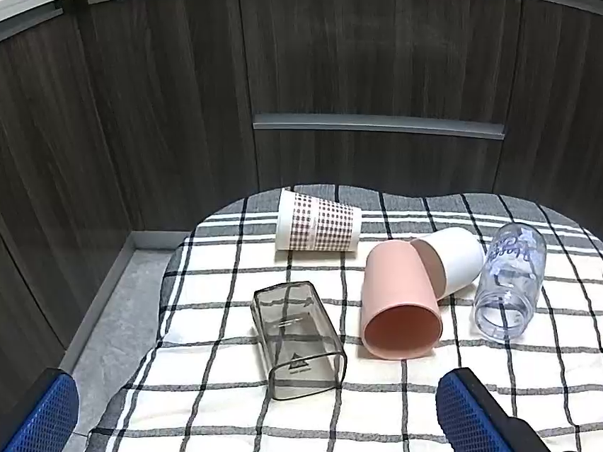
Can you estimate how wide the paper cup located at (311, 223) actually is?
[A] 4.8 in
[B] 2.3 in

B

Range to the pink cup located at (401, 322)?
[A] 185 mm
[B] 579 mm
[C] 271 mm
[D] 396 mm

D

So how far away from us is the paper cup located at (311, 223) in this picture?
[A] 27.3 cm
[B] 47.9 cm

B

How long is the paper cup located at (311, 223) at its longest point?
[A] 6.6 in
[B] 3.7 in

B

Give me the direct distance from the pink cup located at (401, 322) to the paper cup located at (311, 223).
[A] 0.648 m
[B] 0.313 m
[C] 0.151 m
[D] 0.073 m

C

